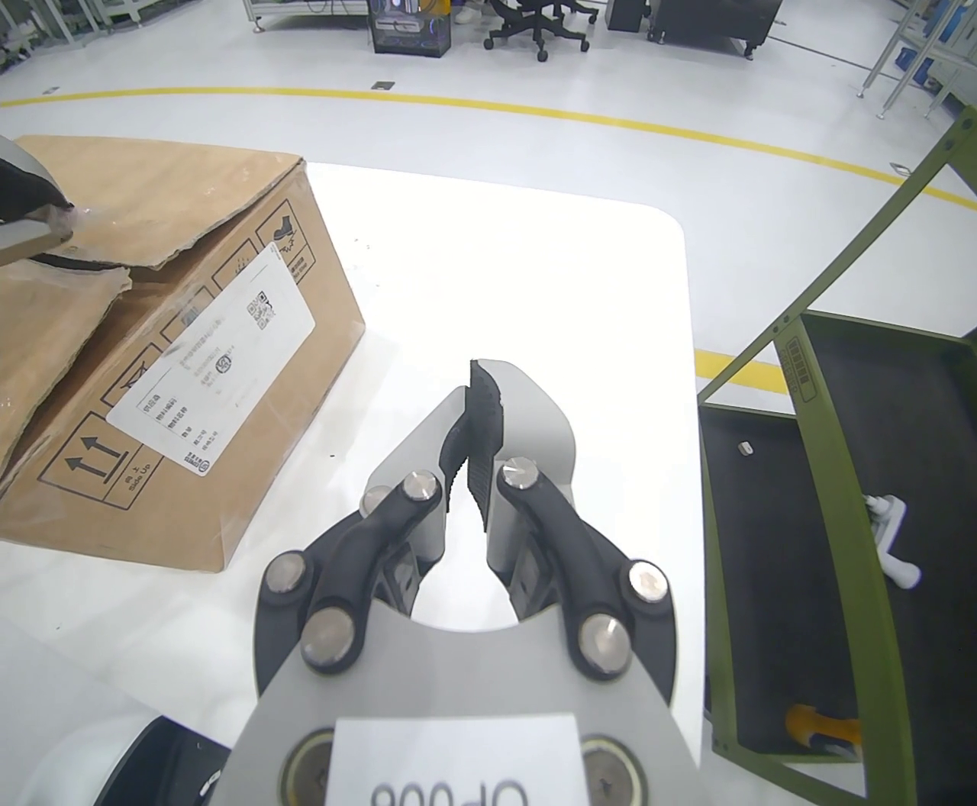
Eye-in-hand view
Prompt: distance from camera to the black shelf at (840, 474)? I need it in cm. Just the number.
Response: 43.5

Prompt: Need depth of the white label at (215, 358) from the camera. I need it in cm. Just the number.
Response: 20.1

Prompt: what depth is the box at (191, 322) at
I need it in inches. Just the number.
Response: 7.2

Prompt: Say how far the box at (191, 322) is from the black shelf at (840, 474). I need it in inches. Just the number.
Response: 27.0

